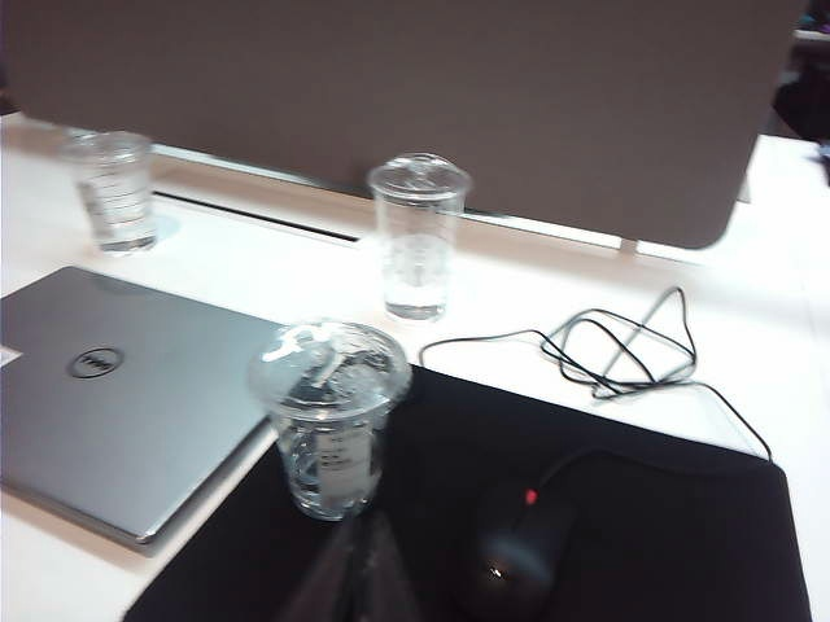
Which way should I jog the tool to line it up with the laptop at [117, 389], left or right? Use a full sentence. The side of the gripper that the laptop at [117, 389] is on is the left.
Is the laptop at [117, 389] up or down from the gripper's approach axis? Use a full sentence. For pointing at the laptop at [117, 389], the required vertical shift in the tool frame is down.
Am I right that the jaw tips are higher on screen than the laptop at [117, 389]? No.
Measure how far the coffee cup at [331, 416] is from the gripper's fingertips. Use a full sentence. Distance from the claw tips to the coffee cup at [331, 416] is estimated at 229 mm.
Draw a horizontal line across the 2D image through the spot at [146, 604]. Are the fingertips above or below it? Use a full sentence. The fingertips appear above the spot at [146, 604] in the 2D image.
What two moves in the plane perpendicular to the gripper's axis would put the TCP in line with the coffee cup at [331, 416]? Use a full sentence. The alignment correction needed for the coffee cup at [331, 416] in the gripper frame is 44 mm left and 135 mm down.
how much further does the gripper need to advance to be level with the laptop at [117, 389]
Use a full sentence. The along-axis distance from the fingertips to the laptop at [117, 389] works out to 295 mm.
